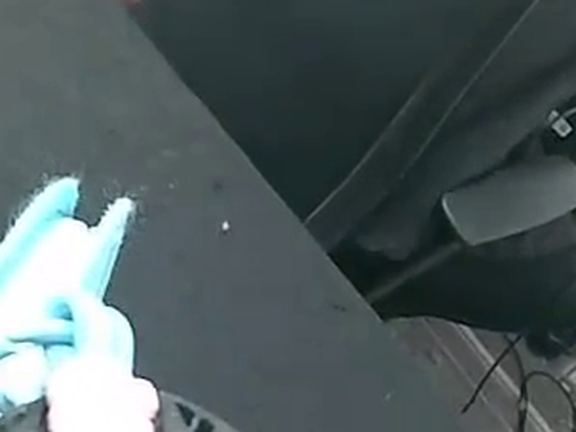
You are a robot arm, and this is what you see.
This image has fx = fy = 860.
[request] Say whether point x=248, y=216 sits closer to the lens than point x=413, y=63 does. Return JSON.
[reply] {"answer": true}
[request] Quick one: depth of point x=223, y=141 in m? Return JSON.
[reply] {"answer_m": 0.555}
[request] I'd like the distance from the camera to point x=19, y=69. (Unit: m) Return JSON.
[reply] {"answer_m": 0.500}
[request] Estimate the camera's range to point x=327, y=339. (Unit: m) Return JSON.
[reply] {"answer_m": 0.504}
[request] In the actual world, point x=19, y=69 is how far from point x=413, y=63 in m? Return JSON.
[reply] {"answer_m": 0.341}
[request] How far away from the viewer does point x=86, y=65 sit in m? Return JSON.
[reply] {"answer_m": 0.531}
